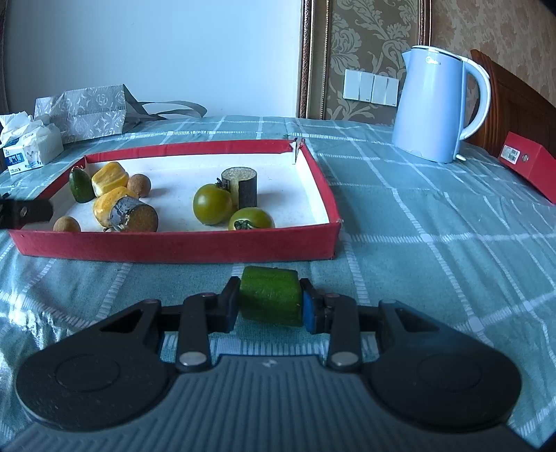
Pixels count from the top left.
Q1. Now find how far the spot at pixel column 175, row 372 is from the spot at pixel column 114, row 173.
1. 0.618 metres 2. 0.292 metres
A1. 2. 0.292 metres

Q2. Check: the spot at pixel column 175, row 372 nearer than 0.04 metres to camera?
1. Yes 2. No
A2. 2. No

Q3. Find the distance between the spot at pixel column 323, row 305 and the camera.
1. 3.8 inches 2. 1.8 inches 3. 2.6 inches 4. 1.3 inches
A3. 1. 3.8 inches

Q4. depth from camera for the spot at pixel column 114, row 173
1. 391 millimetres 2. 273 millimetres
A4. 2. 273 millimetres

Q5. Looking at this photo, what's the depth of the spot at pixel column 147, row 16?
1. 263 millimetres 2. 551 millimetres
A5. 2. 551 millimetres

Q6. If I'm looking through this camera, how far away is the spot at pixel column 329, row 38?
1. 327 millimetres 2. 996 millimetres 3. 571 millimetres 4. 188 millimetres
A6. 3. 571 millimetres

